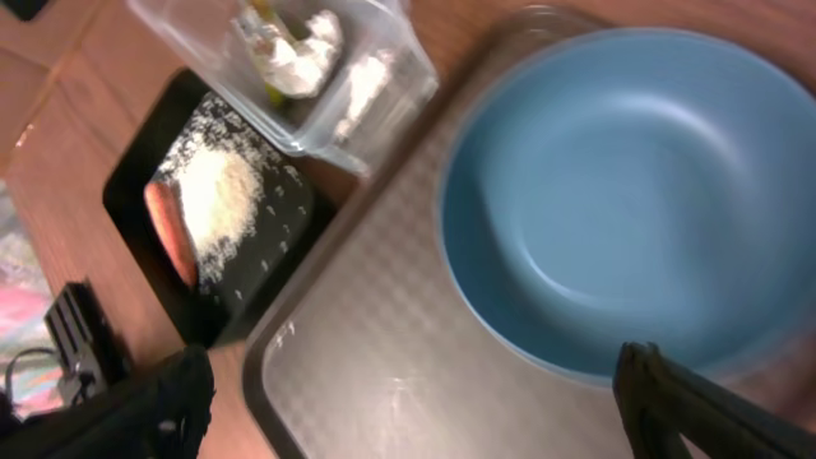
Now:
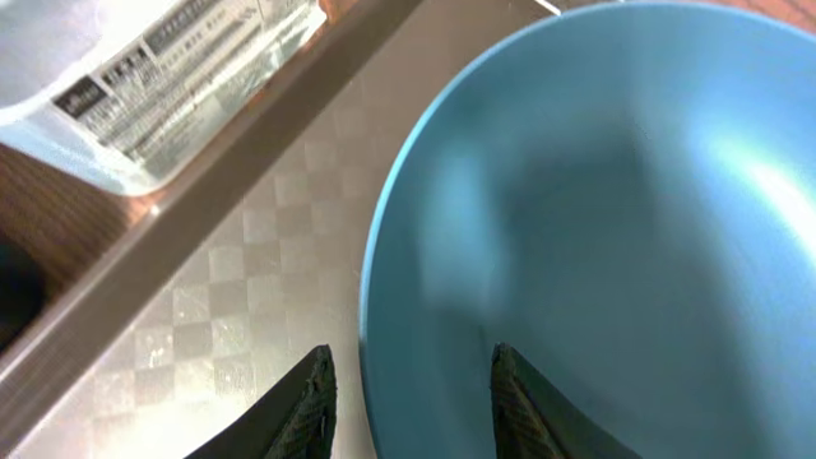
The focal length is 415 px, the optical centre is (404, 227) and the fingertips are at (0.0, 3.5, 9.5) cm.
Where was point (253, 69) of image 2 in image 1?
[401, 112]
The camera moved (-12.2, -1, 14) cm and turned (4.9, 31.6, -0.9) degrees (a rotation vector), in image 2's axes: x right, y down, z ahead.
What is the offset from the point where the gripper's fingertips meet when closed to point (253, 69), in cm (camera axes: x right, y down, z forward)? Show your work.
Same point in image 1: (401, 112)
Lens distortion: small
Without the rotation = (401, 112) rotated by (-4.9, -31.6, 0.9) degrees = (150, 132)
Shift in x = 150 − 253 = -103 px
Pixels from centre = 150 − 404 = -254 px
Depth = (focal length × move right − pixels from centre × move ahead) / shift = (415 × (-12.2) − (-254) × 14) / (-103) = (-5063 − (-3556)) / (-103) = -1507 / (-103) = 14.6 cm
Right of the camera = (x − centre x) × depth / focal length = (253 − 404) × 14.6 / 415 = -5.3 cm
Down from the camera = (y − centre y) × depth / focal length = (69 − 227) × 14.6 / 415 = -5.6 cm
From the fingertips = (right, down, depth) − fingertips = (-5.3, -5.6, 14.6) − (0.0, 3.5, 9.5) = (-5.3, -9.1, 5.1) cm
Between the fingers? no
